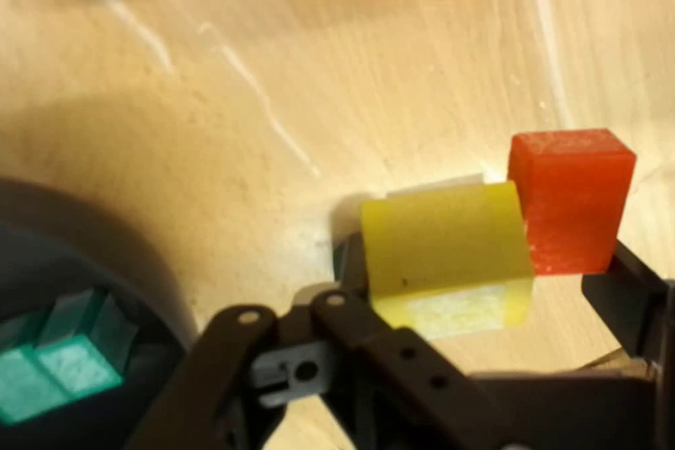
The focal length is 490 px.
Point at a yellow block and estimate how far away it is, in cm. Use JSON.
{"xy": [443, 237], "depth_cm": 13.5}
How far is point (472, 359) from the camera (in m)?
0.331
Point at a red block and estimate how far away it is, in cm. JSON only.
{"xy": [573, 208], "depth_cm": 14.1}
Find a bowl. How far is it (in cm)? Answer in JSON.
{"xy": [41, 277], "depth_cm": 23.5}
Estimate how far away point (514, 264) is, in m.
0.132
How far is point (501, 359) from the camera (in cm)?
33.4
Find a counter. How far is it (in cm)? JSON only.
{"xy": [409, 87], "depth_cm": 22.4}
